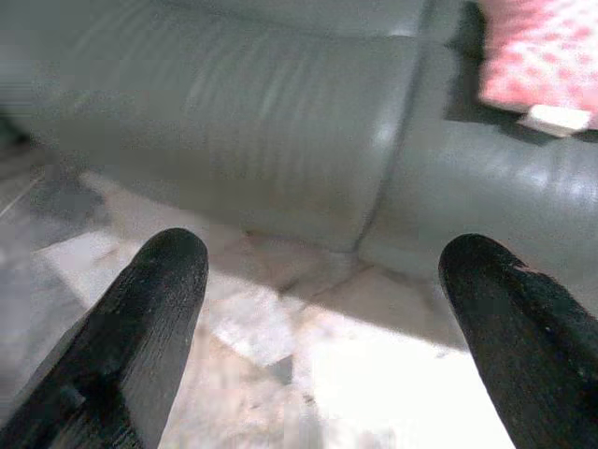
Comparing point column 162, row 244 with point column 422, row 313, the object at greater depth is point column 422, row 313.
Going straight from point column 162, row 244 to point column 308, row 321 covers 0.693 meters.
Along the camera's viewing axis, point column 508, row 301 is 0.072 meters out.
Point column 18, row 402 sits 0.054 meters from the camera.
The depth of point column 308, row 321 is 0.756 meters.
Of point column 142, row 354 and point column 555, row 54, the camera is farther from point column 555, row 54.
